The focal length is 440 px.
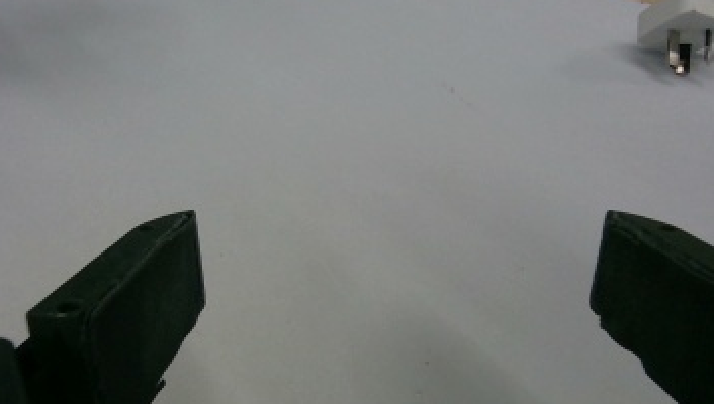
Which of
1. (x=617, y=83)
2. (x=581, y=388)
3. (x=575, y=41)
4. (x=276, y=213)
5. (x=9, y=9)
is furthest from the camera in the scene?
(x=9, y=9)

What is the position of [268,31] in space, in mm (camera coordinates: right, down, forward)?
(-58, -112, 287)

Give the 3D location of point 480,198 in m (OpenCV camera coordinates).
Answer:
(0.051, -0.001, 0.182)

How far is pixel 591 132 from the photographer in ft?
0.69

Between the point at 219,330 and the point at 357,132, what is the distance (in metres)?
0.11

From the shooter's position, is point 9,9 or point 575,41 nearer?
point 575,41

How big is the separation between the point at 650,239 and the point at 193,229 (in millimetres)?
85

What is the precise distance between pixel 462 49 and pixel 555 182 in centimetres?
11.6

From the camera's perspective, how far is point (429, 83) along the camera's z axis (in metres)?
0.24

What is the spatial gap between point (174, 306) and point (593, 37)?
0.29 metres

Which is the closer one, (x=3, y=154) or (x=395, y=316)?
(x=395, y=316)

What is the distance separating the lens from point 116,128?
0.22m

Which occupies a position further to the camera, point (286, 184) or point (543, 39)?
point (543, 39)

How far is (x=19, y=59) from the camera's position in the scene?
0.889 ft

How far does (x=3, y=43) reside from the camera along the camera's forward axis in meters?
0.29

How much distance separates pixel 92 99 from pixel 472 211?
210mm

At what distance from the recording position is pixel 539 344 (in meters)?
0.14

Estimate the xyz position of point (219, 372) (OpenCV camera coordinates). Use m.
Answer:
(-0.043, 0.053, 0.136)

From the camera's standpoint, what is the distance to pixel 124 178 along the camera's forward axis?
0.643 feet

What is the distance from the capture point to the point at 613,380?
0.430ft

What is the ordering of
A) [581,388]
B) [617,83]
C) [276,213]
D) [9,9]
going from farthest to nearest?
[9,9]
[617,83]
[276,213]
[581,388]

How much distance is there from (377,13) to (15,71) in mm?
228

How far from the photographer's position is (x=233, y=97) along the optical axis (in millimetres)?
237
